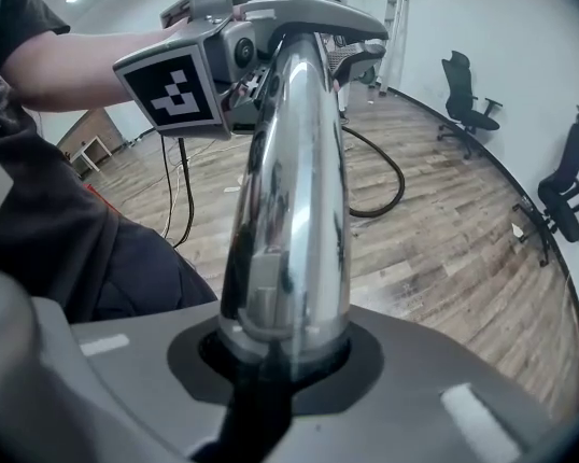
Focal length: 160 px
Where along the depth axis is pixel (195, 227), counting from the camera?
~113.7 cm.

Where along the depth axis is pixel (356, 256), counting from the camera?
~90.3 cm.

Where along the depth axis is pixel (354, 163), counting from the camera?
~128.3 cm.

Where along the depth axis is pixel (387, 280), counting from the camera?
~81.3 cm.

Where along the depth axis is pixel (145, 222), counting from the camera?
~123.7 cm.

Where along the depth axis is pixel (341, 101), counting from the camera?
~172.9 cm.

